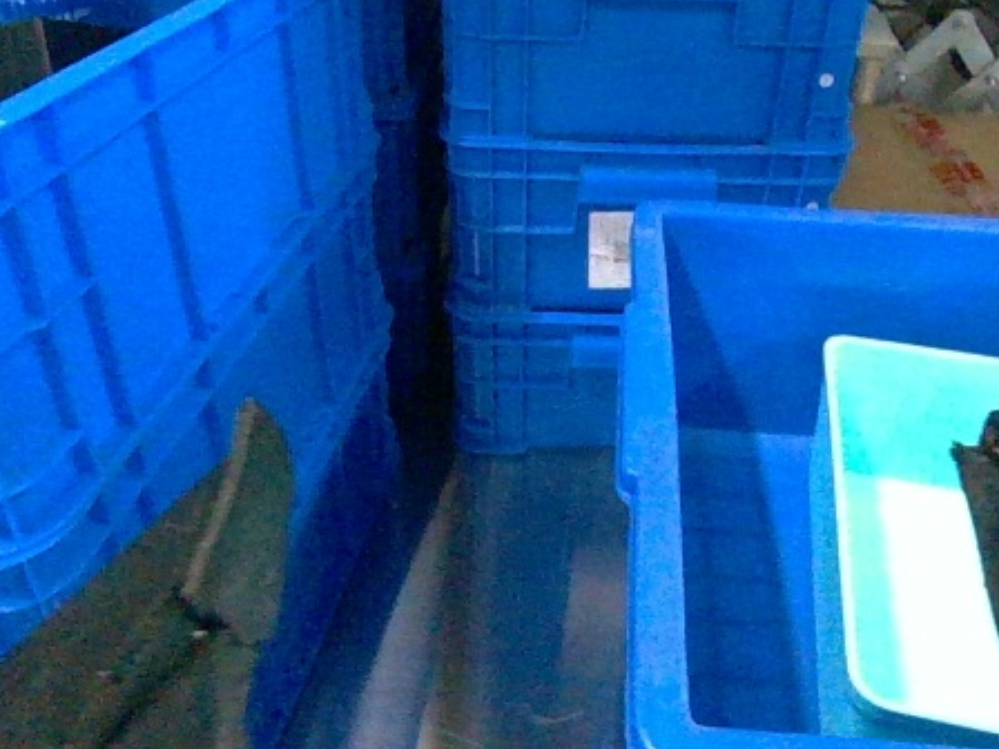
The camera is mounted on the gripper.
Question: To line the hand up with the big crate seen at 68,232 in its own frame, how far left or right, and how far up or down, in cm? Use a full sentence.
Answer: The alignment correction needed for the big crate seen at 68,232 in the gripper's own frame is 18.6 centimetres left and 9.0 centimetres down.

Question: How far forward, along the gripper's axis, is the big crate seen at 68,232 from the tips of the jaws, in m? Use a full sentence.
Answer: The forward offset of the big crate seen at 68,232 from the gripper's fingertips along the gripper's pointing direction is 0.214 metres.

